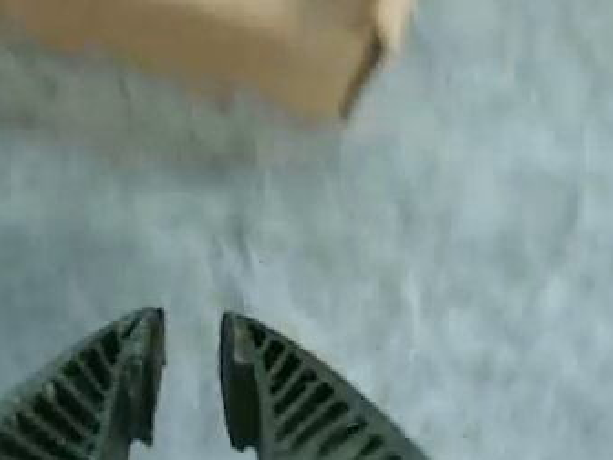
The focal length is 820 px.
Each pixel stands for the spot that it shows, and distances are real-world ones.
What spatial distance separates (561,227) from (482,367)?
4.3 cm

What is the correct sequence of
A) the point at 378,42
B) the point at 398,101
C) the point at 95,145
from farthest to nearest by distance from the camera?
the point at 398,101 > the point at 95,145 > the point at 378,42

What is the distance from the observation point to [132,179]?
0.191m

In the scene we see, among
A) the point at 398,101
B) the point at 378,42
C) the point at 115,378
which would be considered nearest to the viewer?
the point at 115,378

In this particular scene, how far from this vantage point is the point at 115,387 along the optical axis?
9.9cm

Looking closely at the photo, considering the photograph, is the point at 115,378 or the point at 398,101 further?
the point at 398,101

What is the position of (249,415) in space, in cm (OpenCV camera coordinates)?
(-0.8, 2.6, 11.7)

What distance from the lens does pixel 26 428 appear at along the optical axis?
9.1cm

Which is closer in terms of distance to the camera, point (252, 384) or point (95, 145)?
point (252, 384)

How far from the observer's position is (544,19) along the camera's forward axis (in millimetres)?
234

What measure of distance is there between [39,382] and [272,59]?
106 millimetres

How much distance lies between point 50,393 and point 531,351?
12.4 cm

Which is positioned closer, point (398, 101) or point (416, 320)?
point (416, 320)

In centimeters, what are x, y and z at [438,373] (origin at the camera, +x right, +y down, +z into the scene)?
(2.9, 3.1, 18.4)

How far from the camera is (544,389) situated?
0.187m

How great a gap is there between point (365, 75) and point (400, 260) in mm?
44

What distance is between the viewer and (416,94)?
0.706ft

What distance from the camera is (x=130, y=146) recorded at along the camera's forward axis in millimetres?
194

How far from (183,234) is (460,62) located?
90mm

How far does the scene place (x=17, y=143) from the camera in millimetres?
190

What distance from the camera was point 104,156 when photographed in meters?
0.192

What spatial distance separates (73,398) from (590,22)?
7.56 inches

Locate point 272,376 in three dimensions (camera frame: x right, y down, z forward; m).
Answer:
(-0.005, 0.020, 0.114)
